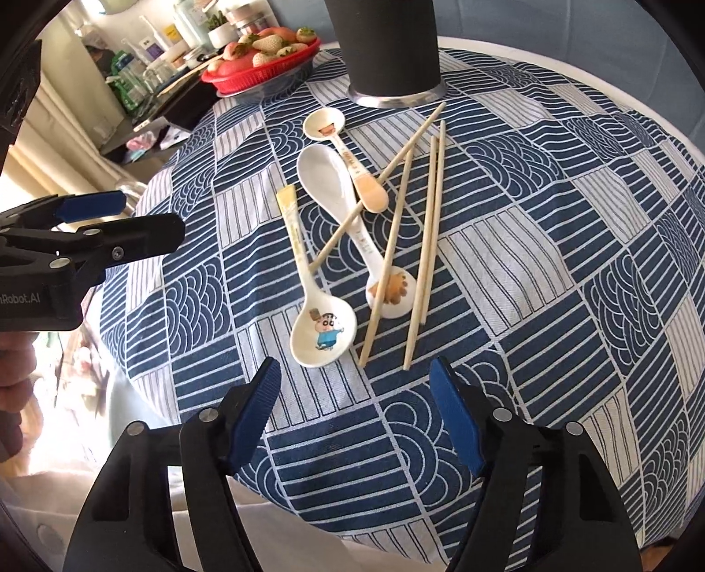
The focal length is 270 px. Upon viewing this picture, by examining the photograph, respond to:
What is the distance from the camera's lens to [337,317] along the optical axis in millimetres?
157

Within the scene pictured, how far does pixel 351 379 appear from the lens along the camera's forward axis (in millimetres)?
146

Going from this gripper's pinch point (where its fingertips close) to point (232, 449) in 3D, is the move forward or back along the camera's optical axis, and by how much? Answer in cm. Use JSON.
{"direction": "back", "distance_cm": 6.7}

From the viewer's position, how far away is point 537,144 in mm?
176

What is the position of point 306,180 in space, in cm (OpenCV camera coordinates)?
(-3.3, -8.2, 18.5)

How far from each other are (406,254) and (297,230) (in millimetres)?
78

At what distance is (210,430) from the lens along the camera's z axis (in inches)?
2.54

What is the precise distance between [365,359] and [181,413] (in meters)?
0.148

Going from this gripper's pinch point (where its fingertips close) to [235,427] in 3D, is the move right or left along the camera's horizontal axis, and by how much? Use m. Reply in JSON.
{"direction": "left", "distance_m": 0.036}

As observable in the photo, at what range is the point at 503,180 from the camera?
17.1 cm

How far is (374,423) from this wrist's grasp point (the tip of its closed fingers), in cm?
3.7

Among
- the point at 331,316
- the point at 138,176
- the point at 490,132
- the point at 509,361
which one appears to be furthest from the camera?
the point at 138,176

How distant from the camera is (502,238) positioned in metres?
0.155

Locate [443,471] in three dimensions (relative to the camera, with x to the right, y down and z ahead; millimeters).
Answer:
(49, 95, 115)

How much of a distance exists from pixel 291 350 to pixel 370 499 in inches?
3.92

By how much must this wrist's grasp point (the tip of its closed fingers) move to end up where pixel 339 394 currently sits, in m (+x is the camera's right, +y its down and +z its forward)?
(-0.008, 0.020, 0.015)

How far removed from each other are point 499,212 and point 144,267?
0.339 meters

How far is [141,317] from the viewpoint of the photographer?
0.204m

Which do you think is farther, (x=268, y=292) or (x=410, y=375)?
(x=268, y=292)

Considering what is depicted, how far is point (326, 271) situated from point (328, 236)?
0.090ft

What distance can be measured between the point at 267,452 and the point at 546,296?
19.6 centimetres

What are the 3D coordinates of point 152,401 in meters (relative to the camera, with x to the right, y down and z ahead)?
(-0.170, 0.094, 0.172)

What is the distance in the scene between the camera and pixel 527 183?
16.5cm

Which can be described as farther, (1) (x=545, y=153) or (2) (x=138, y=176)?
(2) (x=138, y=176)

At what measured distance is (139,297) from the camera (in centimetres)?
22.0

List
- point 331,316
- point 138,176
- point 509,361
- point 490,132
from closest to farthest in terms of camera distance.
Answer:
point 509,361, point 331,316, point 490,132, point 138,176
